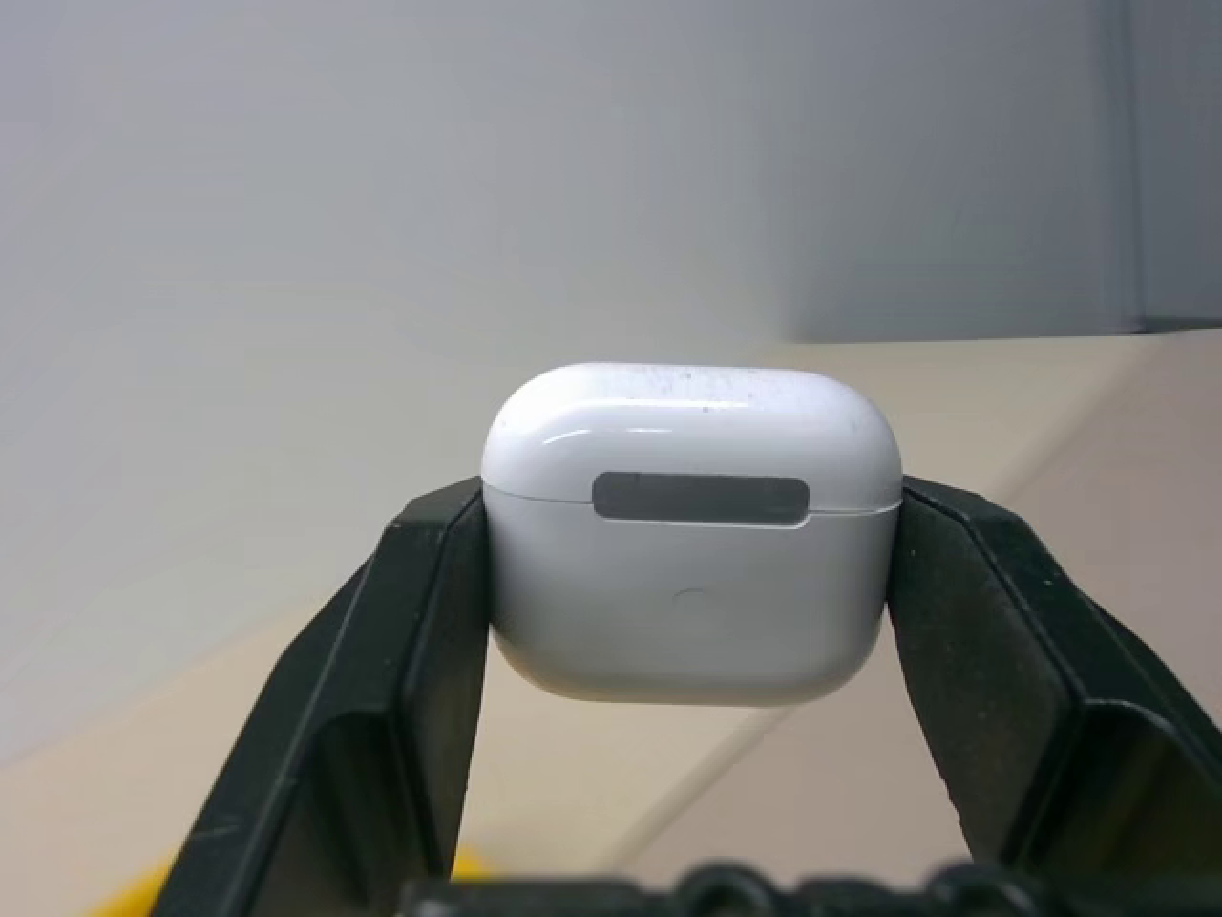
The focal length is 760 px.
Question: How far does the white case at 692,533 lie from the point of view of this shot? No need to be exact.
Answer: Depth: 0.08 m.

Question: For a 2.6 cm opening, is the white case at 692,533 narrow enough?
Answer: no

